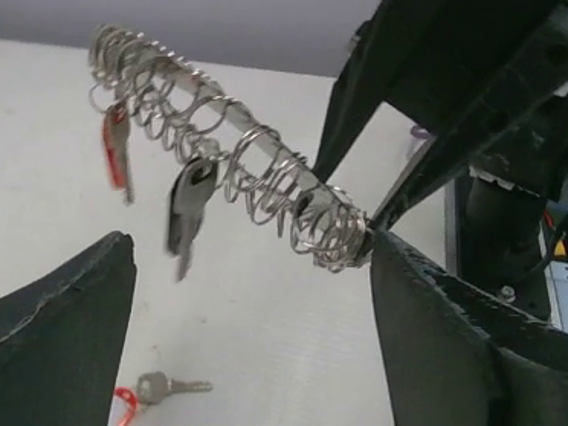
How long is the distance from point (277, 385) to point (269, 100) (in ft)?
1.251

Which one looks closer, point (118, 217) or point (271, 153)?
point (271, 153)

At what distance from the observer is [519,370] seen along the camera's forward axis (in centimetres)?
7.1

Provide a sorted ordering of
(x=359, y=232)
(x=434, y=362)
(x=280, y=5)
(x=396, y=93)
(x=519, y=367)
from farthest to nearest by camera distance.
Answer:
(x=280, y=5), (x=396, y=93), (x=359, y=232), (x=434, y=362), (x=519, y=367)

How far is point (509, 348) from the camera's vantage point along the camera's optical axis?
3.19 inches

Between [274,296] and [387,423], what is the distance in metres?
0.132

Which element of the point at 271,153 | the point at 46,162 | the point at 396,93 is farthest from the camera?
the point at 46,162

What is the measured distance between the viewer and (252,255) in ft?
1.722

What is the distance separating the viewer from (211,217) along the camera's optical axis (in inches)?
22.02

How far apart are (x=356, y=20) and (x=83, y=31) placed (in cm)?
39.8

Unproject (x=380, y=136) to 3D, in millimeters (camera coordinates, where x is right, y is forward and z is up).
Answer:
(107, 668, 86)

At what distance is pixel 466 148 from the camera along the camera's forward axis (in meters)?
0.233

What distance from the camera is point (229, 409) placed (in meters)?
0.419

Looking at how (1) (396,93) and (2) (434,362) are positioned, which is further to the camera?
(1) (396,93)

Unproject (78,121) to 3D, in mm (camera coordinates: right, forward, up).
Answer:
(-235, 668, 105)

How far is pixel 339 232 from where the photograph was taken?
20.5cm

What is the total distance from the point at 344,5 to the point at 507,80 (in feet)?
1.886

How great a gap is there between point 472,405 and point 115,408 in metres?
0.374

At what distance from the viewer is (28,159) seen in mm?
615

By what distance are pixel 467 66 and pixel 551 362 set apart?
0.188 metres

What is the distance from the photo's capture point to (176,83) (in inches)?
7.55

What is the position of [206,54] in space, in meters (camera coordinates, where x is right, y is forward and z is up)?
(-0.110, 0.833, 0.225)
